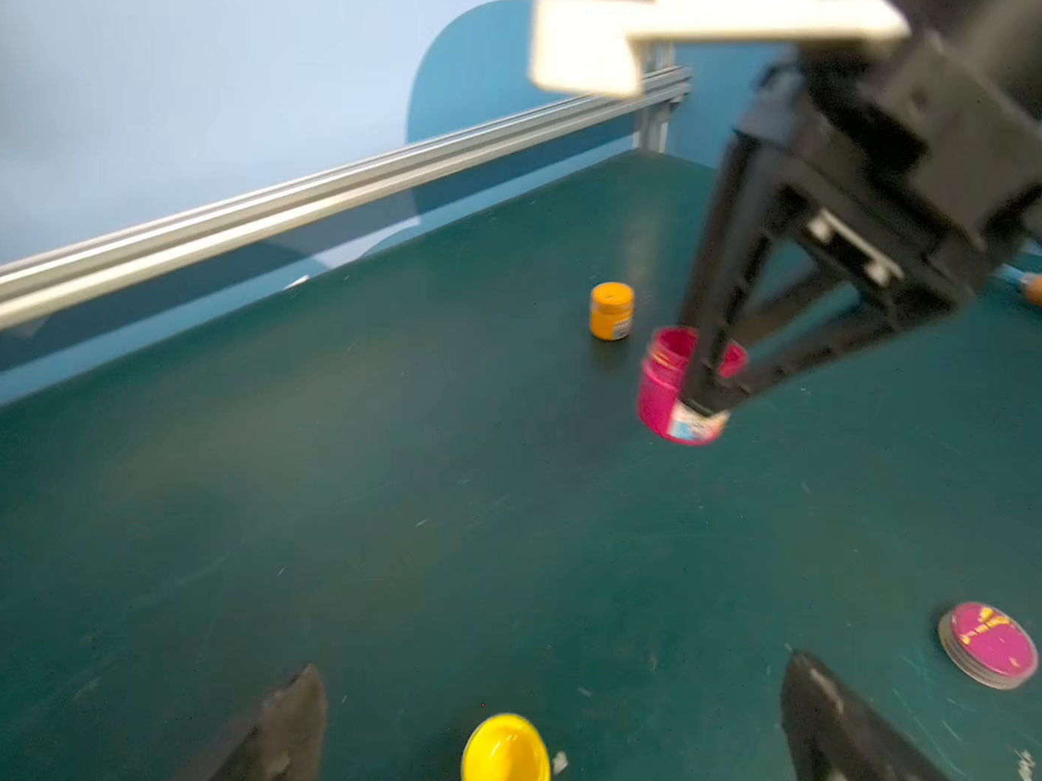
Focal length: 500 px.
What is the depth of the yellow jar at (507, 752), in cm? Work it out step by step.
Real size ≈ 3.1 cm
Edges: (464, 752), (547, 752)
Size in pixels = 547 − 464 = 83 px
Distance = focal length × real size ÷ size in pixels = 500 × 3.1 ÷ 83 = 18.7 cm
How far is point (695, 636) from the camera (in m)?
0.24
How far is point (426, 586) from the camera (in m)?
0.26
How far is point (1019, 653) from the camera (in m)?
0.22
